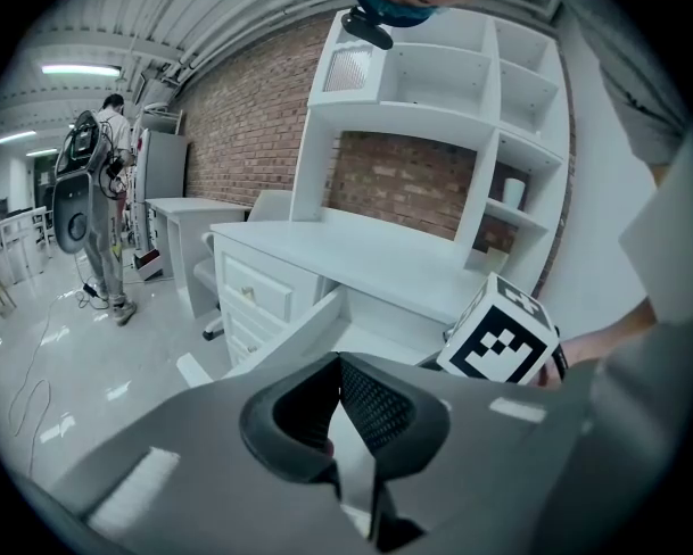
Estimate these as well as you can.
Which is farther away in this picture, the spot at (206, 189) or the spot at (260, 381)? spot at (206, 189)
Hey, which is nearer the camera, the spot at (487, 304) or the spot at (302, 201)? spot at (487, 304)
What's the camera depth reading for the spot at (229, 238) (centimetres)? 39.1
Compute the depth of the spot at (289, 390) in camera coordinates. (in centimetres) 6.3
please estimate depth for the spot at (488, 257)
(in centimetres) 50.8
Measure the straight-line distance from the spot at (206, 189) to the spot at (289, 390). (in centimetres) 221.3
